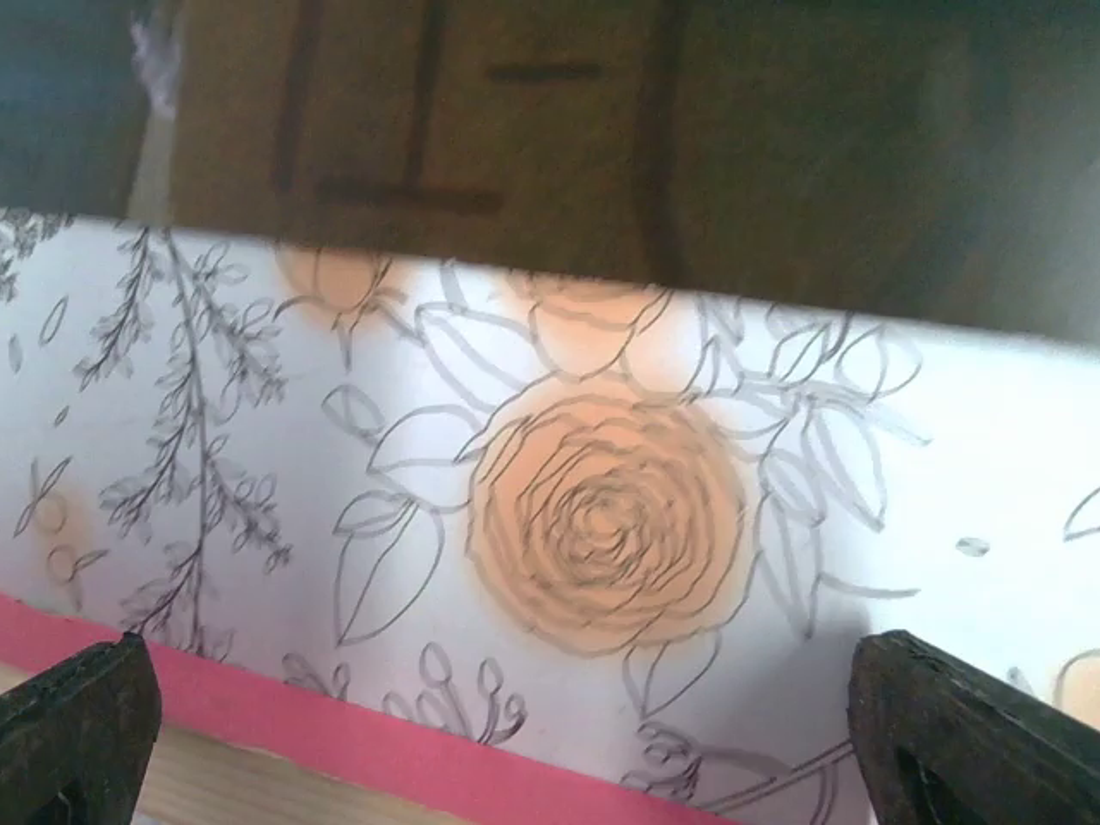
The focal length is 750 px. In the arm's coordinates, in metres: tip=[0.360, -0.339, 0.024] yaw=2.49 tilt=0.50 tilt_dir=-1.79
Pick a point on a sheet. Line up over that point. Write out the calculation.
Sheet: pixel (543, 507)
Going straight down, the gripper lands at: (519, 648)
Error right in the image ≈ 0.003 m
Error up in the image ≈ 0.020 m
Image right, in the arm's axes = (cos(yaw), sin(yaw)) = (cos(2.49), sin(2.49)) = (-0.795, 0.606)
Image up, in the arm's axes = (-sin(yaw), cos(yaw)) = (-0.606, -0.795)
Move = error right · image right + error up · image up = 0.003 · (-0.795, 0.606) + 0.020 · (-0.606, -0.795) = (-0.015, -0.014) m
New position = tip + move = (0.360, -0.339) + (-0.015, -0.014) = (0.345, -0.353) m
Distance to move = √((-0.015)² + (-0.014)²) = 0.021 m
Lined up before the move (within 0.02 m)? 0.021 ≥ 0.02, so no
